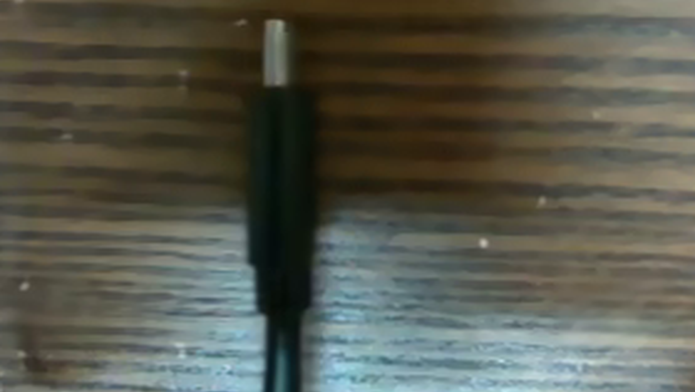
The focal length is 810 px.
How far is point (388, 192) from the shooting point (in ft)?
0.339

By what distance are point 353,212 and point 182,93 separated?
2.6 cm

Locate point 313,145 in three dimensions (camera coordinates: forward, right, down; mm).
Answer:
(100, -4, -6)

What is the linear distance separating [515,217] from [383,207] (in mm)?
17

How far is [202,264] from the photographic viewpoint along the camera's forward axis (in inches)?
4.30

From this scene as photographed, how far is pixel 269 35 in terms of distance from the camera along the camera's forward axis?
96mm

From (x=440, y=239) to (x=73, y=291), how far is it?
0.050m

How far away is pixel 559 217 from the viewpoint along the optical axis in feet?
0.338

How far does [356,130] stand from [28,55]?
0.042 metres

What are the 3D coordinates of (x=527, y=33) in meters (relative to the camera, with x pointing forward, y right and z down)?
(0.096, 0.022, -0.020)

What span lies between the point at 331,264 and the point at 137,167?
0.028 meters

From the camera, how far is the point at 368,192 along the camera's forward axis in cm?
10.4

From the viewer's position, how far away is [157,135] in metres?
0.103

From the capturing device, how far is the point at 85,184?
0.349ft

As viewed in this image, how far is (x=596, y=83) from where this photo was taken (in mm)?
97

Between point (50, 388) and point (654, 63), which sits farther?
point (50, 388)

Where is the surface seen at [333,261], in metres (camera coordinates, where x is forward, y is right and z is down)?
(0.107, -0.002, 0.009)

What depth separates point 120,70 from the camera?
10.1cm

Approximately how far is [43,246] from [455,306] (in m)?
0.056
